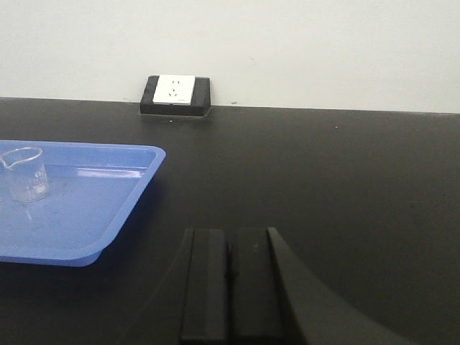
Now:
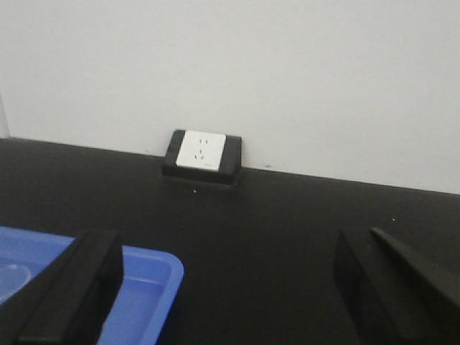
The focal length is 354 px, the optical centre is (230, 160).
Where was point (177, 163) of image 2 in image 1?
[154, 100]
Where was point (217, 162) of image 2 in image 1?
[189, 98]
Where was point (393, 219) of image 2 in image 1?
[336, 127]
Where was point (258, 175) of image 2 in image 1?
[225, 109]
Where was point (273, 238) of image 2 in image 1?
[238, 142]
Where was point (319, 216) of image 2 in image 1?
[276, 129]
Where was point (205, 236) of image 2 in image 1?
[181, 145]
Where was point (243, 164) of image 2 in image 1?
[212, 103]
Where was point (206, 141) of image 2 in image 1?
[178, 82]
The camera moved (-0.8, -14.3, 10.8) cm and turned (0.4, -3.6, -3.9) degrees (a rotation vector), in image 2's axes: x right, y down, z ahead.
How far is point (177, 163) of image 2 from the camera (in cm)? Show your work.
Match in image 1: (154, 100)
Lens distortion: small
Corrected for the turn = (154, 100) rotated by (-0.4, 3.6, 3.9) degrees = (181, 99)
Disparity in y = 99 - 163 = -64 px
Pixels from centre = 99 - 160 = -61 px
Depth = (focal length · move down - pixels from centre · move ahead) / disparity = (354 · (-14.3) - (-61) · 10.8) / (-64) = (-5062.2 - (-658.8)) / (-64) = -4403.4 / (-64) = 68.8 cm
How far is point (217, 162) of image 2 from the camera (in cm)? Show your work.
Match in image 1: (189, 98)
Lens distortion: small
Corrected for the turn = (189, 98) rotated by (-0.4, 3.6, 3.9) degrees = (216, 99)
Disparity in y = 99 - 162 = -63 px
Pixels from centre = 99 - 160 = -61 px
Depth = (focal length · move down - pixels from centre · move ahead) / disparity = (354 · (-14.3) - (-61) · 10.8) / (-63) = (-5062.2 - (-658.8)) / (-63) = -4403.4 / (-63) = 69.9 cm
